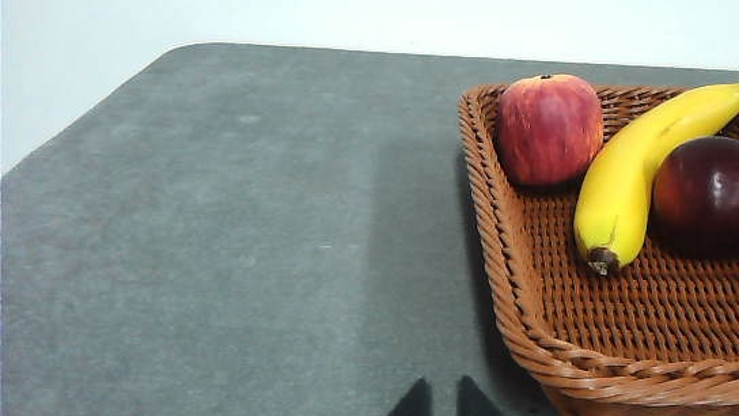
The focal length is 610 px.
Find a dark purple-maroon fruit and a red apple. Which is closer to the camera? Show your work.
Dark purple-maroon fruit: pixel (713, 189), depth ≈ 32.0 cm
Red apple: pixel (550, 118), depth ≈ 36.4 cm
Depths: 32.0 < 36.4
Closer: dark purple-maroon fruit
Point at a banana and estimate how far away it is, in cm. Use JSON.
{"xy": [611, 214], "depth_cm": 32.0}
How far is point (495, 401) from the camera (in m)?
0.270
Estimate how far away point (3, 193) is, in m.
0.395
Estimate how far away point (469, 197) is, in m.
0.419
